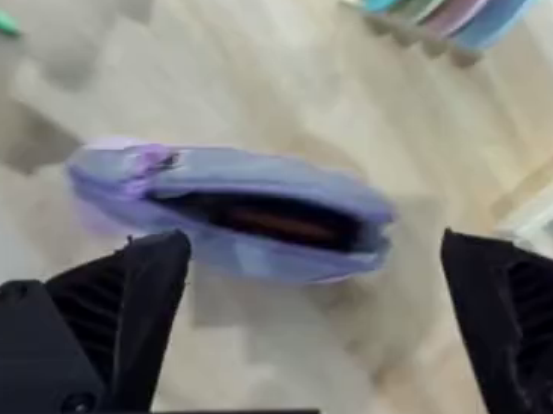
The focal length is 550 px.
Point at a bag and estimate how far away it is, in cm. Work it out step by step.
Position in the image: (283, 222)
Edges: (72, 184), (385, 236)
Span in pixels = √((385 - 72)² + (236 - 184)²) = 317 px
Physical span ≈ 20.7 cm
Depth = focal length · physical span / span in pixels = 550 · 20.7 / 317 = 35.9 cm
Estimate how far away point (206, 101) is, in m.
0.422
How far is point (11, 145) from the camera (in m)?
0.402
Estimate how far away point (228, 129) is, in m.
0.425
